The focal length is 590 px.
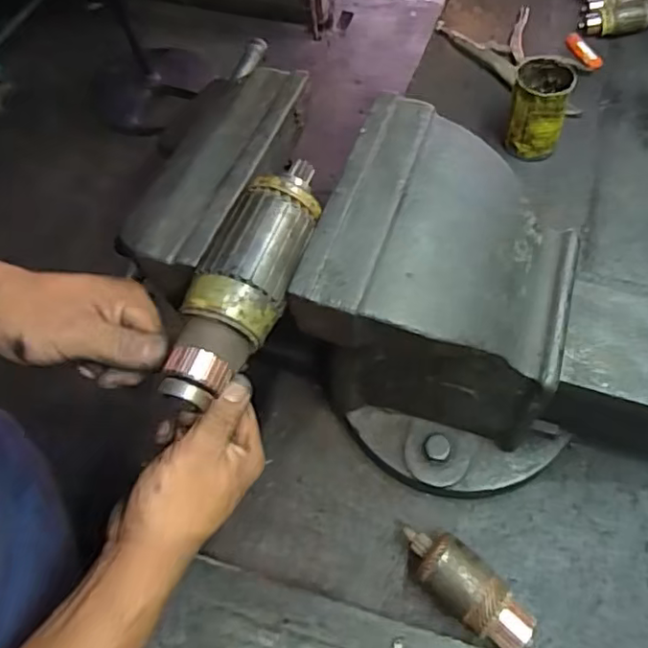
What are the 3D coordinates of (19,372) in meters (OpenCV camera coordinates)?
(-0.566, 0.083, 1.209)

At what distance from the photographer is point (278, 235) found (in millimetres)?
369

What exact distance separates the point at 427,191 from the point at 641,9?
28.08 inches

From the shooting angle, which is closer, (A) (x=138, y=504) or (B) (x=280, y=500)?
(A) (x=138, y=504)

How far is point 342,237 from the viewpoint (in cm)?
38.8

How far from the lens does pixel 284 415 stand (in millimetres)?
612

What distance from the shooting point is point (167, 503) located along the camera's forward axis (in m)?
0.403

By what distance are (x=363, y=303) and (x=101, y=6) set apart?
2374 millimetres

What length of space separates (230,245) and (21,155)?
1.887 m

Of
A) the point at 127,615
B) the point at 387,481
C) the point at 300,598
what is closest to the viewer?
the point at 127,615

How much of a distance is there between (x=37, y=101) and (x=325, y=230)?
2052 millimetres

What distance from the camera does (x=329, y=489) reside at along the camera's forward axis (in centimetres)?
57.8

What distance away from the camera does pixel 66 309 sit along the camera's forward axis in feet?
1.305

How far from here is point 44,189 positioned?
1889 millimetres

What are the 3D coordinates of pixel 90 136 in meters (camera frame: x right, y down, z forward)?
(-0.771, -0.637, 2.027)

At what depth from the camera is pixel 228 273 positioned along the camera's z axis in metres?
0.353

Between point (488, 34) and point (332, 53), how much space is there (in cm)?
135.8

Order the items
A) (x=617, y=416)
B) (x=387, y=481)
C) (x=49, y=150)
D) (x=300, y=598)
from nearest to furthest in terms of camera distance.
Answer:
(x=617, y=416)
(x=300, y=598)
(x=387, y=481)
(x=49, y=150)

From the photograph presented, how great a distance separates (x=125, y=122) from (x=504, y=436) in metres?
1.861

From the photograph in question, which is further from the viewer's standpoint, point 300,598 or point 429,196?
point 300,598

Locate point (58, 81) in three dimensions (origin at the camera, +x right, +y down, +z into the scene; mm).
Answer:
(-897, -837, 2065)

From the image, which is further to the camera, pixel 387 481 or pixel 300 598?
pixel 387 481

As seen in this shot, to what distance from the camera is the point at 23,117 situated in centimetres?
206.2
